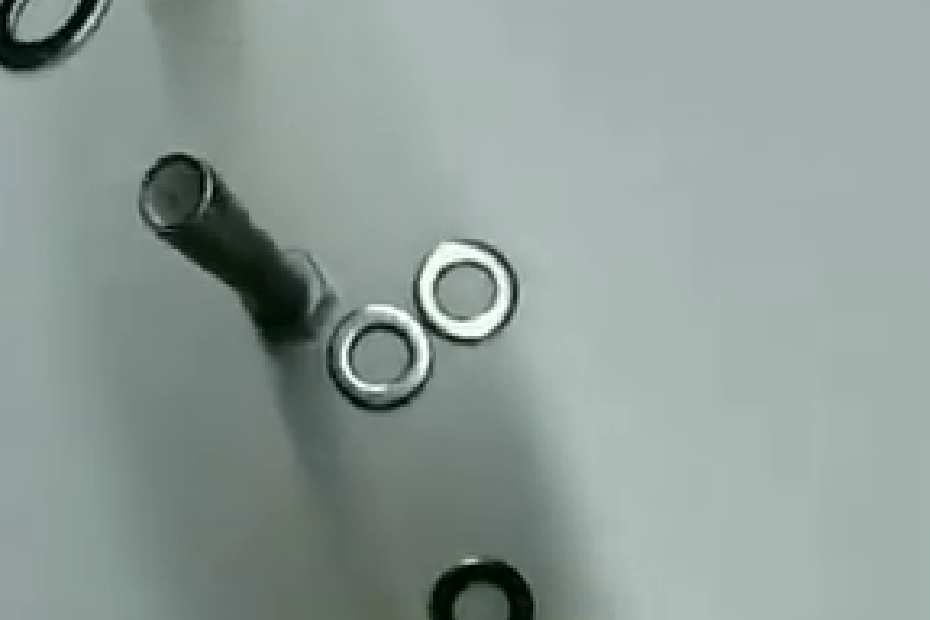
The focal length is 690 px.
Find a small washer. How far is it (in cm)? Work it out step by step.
Pixel: (456, 253)
Endpoints: (429, 255), (502, 328)
Size in the image = √((502 - 429)² + (328 - 255)²) = 103 px
True size ≈ 1.9 cm
Depth = focal length × true size / size in the image = 690 × 1.9 / 103 = 12.7 cm
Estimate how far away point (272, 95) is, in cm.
13.0
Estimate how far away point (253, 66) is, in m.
0.130
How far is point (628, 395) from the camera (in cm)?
12.7
